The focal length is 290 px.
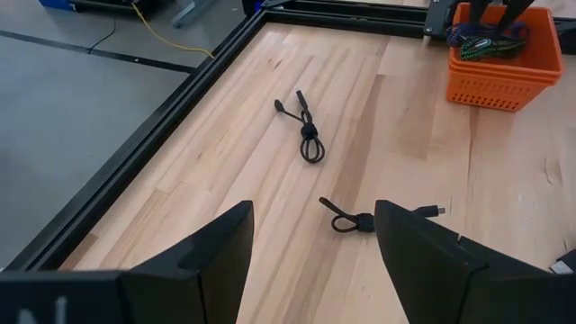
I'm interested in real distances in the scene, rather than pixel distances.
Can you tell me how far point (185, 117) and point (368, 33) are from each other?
0.355 metres

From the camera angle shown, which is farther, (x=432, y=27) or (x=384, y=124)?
(x=432, y=27)

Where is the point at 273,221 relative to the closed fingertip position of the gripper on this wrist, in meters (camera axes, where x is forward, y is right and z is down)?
(0.210, -0.029, 0.044)

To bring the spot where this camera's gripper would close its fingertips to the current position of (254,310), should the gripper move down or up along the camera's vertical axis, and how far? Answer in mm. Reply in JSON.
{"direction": "down", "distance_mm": 115}

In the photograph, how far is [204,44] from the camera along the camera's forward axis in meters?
2.256

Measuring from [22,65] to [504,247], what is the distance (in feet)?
10.571

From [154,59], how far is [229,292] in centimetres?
246.8

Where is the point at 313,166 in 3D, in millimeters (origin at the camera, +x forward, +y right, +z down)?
(359, 28, 3)

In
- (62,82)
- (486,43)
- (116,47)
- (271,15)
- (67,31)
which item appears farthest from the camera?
(67,31)

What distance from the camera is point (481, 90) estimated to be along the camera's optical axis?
1.188 feet

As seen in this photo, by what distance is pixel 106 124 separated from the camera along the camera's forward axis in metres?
1.782

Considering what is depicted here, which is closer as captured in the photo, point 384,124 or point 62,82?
point 384,124

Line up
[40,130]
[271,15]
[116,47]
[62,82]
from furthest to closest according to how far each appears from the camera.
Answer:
1. [116,47]
2. [62,82]
3. [40,130]
4. [271,15]

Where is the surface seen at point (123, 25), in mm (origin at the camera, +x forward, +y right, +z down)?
(2566, -1483, -1237)

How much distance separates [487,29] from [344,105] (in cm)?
19.4

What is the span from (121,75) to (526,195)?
2.423 m

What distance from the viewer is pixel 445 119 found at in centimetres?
38.5

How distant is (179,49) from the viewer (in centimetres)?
224.3

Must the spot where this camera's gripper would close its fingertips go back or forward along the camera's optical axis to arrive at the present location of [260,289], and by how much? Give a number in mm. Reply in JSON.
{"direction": "forward", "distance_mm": 168}

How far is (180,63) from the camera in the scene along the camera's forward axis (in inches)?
83.42

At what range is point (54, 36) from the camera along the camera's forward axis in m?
2.558

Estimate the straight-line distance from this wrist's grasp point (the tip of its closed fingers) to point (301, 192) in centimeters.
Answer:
22.9

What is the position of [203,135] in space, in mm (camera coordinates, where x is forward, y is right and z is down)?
(411, -122, -41)

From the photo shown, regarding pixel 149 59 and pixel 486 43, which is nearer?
pixel 486 43

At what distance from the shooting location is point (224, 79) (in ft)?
1.601

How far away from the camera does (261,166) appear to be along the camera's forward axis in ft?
1.203

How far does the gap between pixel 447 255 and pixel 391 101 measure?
15.04 inches
